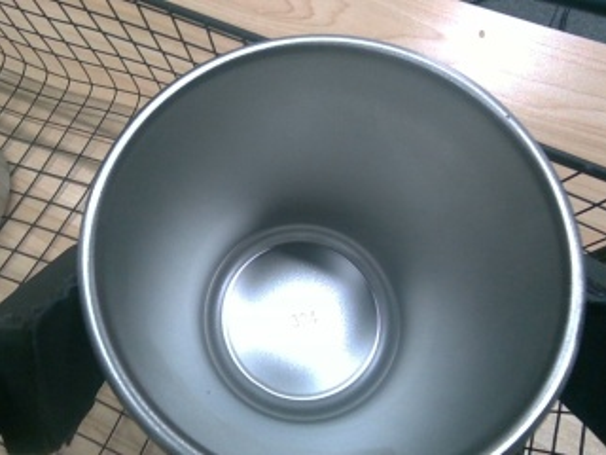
Question: Determine whether the surface at 61,215 is located at a distance greater than 10 centimetres from the camera. Yes or no?
Answer: Yes

Question: In this picture, how far from the camera is the surface at 495,33? Reply in plain English.
Answer: Relative to the camera, the surface at 495,33 sits at a depth of 23.4 centimetres.

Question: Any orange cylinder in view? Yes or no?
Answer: No

